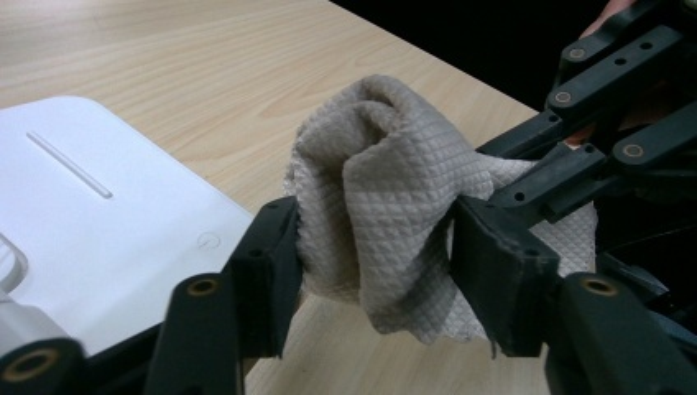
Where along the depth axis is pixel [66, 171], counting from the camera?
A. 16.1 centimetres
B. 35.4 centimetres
A
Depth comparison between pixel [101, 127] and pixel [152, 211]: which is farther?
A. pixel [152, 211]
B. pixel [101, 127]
B
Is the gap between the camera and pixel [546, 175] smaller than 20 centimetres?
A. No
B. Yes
B
